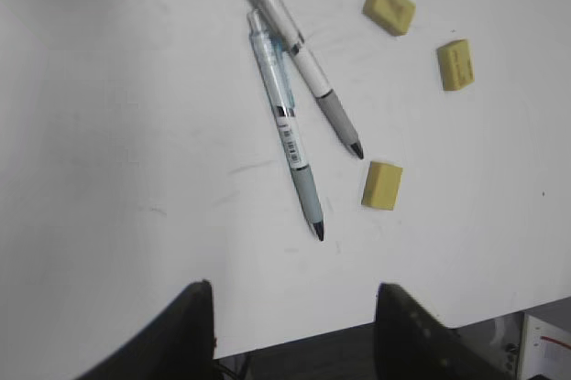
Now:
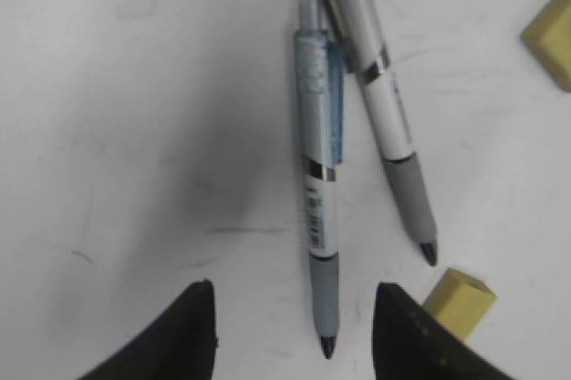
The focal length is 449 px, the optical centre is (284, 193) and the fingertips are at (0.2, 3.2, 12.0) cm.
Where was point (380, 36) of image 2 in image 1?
[295, 27]
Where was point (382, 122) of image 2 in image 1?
[309, 75]
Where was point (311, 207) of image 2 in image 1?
[286, 137]
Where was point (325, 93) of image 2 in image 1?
[275, 64]
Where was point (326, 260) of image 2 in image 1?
[303, 169]
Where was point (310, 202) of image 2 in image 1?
[284, 134]
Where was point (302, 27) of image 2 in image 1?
[253, 31]
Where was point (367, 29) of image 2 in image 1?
[287, 25]
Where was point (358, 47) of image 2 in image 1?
[285, 36]
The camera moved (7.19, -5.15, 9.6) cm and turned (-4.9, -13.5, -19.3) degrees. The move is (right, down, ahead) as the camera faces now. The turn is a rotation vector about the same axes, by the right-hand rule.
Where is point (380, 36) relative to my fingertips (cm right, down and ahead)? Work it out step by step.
In image 1: (295, 27)
Lens distortion: small
Without the rotation = (295, 27) rotated by (4.9, 13.5, 19.3) degrees = (471, 6)
Shift in x = 471 - 380 = 91 px
Pixels from centre = 471 - 284 = 187 px
Depth = (focal length * move right - pixels from centre * move ahead) / shift = (449 * 7.19 - 187 * 9.6) / 91 = (3228.31 - 1795.2) / 91 = 1433.11 / 91 = 15.7 cm
Right of the camera = (x - centre x) * depth / focal length = (380 - 284) * 15.7 / 449 = 3.4 cm
Down from the camera = (y - centre y) * depth / focal length = (36 - 193) * 15.7 / 449 = -5.5 cm
From the fingertips = (right, down, depth) - fingertips = (3.4, -5.5, 15.7) - (0.2, 3.2, 12.0) = (3.2, -8.7, 3.7) cm
Would the fingertips close on that exact spot? no
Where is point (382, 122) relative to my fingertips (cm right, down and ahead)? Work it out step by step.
In image 1: (309, 75)
Lens distortion: small
Without the rotation = (309, 75) rotated by (4.9, 13.5, 19.3) degrees = (467, 61)
Shift in x = 467 - 382 = 85 px
Pixels from centre = 467 - 284 = 183 px
Depth = (focal length * move right - pixels from centre * move ahead) / shift = (449 * 7.19 - 183 * 9.6) / 85 = (3228.31 - 1756.8) / 85 = 1471.51 / 85 = 17.3 cm
Right of the camera = (x - centre x) * depth / focal length = (382 - 284) * 17.3 / 449 = 3.8 cm
Down from the camera = (y - centre y) * depth / focal length = (122 - 193) * 17.3 / 449 = -2.7 cm
From the fingertips = (right, down, depth) - fingertips = (3.8, -2.7, 17.3) - (0.2, 3.2, 12.0) = (3.6, -5.9, 5.3) cm
Would the fingertips close on that exact spot? no
